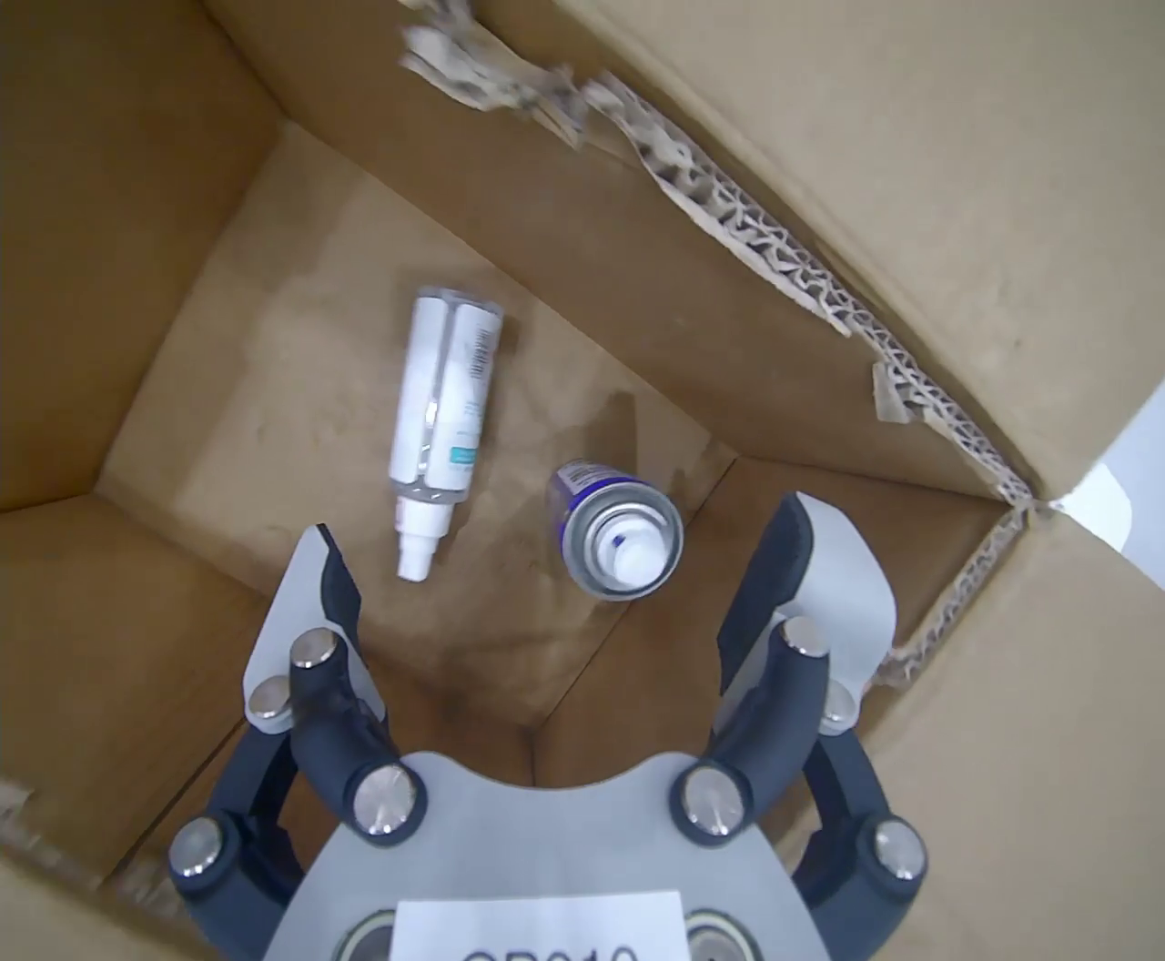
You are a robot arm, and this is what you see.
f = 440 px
the white spray bottle width, estimated (m): 0.040
farther from viewpoint the white spray bottle vs the can: white spray bottle
the white spray bottle span (m): 0.144
spatial distance the can seen at (614, 537) to the white spray bottle seen at (441, 400) (m): 0.105
